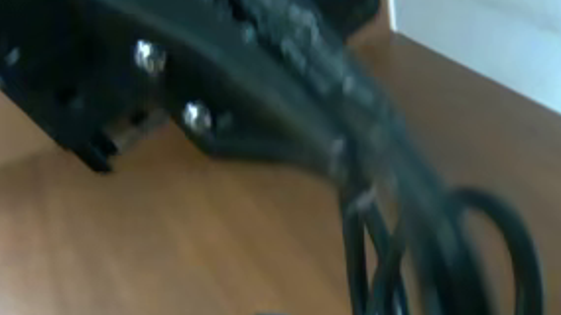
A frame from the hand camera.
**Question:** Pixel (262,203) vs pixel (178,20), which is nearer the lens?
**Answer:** pixel (178,20)

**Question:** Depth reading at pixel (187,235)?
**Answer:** 78 centimetres

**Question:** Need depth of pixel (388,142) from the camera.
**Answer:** 11 centimetres

